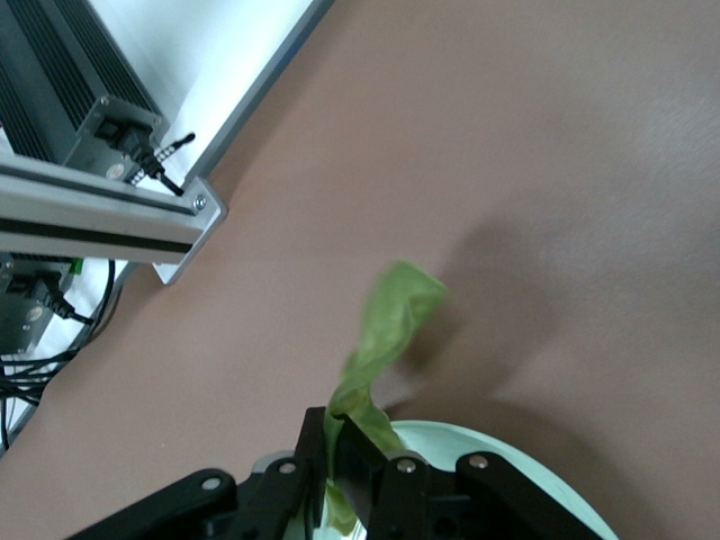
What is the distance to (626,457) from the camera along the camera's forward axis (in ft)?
0.653

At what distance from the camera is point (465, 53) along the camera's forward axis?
0.800 feet

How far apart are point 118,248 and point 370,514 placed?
0.252 m

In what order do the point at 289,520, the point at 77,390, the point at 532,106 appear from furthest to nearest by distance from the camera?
the point at 77,390, the point at 532,106, the point at 289,520

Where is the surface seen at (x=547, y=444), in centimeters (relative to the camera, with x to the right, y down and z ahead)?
(9.1, 8.6, 21.4)

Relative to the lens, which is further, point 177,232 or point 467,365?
point 177,232

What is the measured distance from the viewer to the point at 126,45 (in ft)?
1.280

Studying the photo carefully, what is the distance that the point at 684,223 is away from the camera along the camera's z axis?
0.638 feet

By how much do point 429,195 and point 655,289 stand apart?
0.121 meters

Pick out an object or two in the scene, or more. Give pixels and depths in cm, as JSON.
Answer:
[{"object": "leaf", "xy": [383, 338], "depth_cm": 16.1}]

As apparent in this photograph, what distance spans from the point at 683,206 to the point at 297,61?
24.3 cm

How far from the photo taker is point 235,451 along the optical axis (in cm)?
29.9

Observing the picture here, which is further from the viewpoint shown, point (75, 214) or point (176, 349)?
point (176, 349)

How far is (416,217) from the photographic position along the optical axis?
25.1 cm

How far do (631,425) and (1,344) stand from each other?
1.676ft

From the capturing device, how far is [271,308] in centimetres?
29.2

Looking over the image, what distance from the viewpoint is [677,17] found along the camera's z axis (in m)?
0.200

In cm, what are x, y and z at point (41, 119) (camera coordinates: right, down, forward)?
(-26.5, -12.5, 35.5)
